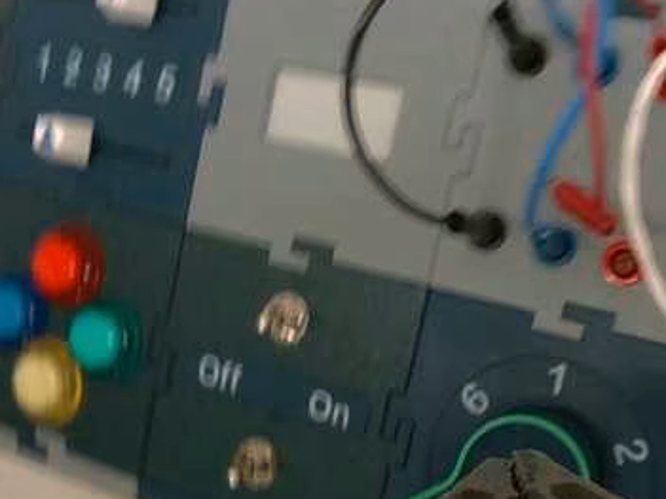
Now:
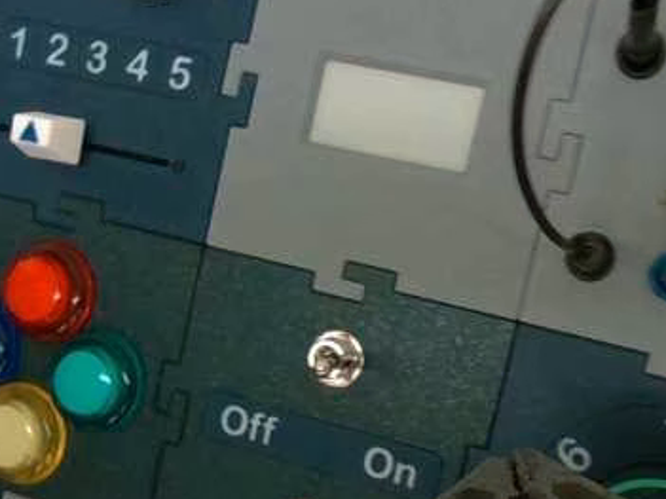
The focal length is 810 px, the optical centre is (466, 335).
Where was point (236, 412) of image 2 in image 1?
[210, 363]
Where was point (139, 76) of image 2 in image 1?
[136, 84]
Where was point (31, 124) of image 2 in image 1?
[51, 124]
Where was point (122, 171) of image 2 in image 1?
[122, 164]
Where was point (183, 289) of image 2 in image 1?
[169, 261]
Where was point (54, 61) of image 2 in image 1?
[71, 72]
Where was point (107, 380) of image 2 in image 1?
[112, 337]
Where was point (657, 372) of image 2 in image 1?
[541, 328]
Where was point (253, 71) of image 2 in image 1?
[222, 78]
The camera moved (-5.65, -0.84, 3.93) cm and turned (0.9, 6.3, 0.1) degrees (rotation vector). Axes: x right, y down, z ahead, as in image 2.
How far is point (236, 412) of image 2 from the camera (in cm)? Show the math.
Match in image 1: (210, 363)
Lens distortion: small
Without the rotation = (210, 363) rotated by (-0.9, -6.3, -0.1) degrees = (108, 378)
Shift in x = 108 - 236 = -128 px
Pixels from centre = 108 - 466 = -358 px
Depth = (focal length × move right - pixels from centre × move ahead) / shift = (810 × (-5.65) - (-358) × 3.93) / (-128) = (-4576.5 - (-1406.94)) / (-128) = -3169.56 / (-128) = 24.8 cm
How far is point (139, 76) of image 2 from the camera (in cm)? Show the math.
Match in image 1: (136, 84)
Lens distortion: small
Without the rotation = (136, 84) rotated by (-0.9, -6.3, -0.1) degrees = (28, 86)
Shift in x = 28 - 139 = -111 px
Pixels from centre = 28 - 466 = -438 px
Depth = (focal length × move right - pixels from centre × move ahead) / shift = (810 × (-5.65) - (-438) × 3.93) / (-111) = (-4576.5 - (-1721.34)) / (-111) = -2855.16 / (-111) = 25.7 cm
